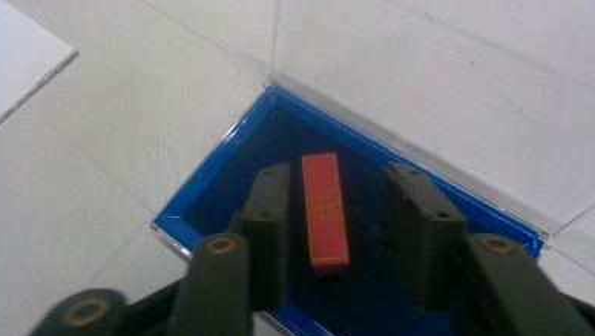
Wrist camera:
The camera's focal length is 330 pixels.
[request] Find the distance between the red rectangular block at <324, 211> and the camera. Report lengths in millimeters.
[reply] about 97 millimeters
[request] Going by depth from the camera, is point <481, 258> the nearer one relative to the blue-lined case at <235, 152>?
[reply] yes
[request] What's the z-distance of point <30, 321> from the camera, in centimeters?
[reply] about 14.6 centimeters
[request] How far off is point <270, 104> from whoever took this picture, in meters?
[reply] about 0.158 meters
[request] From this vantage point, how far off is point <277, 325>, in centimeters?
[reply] about 13.6 centimeters
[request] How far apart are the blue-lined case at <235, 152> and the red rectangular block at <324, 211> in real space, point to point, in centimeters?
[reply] about 6.7 centimeters
